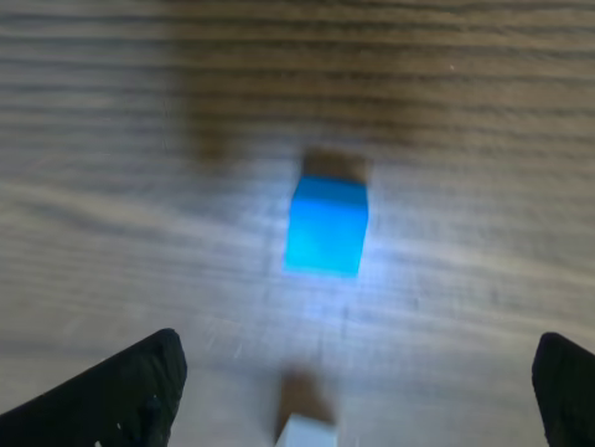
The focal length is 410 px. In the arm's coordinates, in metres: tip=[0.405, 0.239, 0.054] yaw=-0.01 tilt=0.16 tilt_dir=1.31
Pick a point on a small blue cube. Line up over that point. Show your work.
Small blue cube: pixel (327, 224)
Spot straight below the gripper: (356, 269)
Offset right in the image ≈ -0.010 m
Offset up in the image ≈ 0.016 m
Image right, in the arm's axes = (cos(yaw), sin(yaw)) = (cos(-0.01), sin(-0.01)) = (1.000, -0.010)
Image up, in the arm's axes = (-sin(yaw), cos(yaw)) = (0.010, 1.000)
Move = offset right × image right + offset up × image up = -0.010 × (1.000, -0.010) + 0.016 × (0.010, 1.000) = (-0.010, 0.016) m
New position = tip + move = (0.405, 0.239) + (-0.010, 0.016) = (0.395, 0.255) m
Length of the move = √((-0.010)² + 0.016²) = 0.019 m
Already lined up (within 0.02 m)? 0.019 < 0.02, so yes
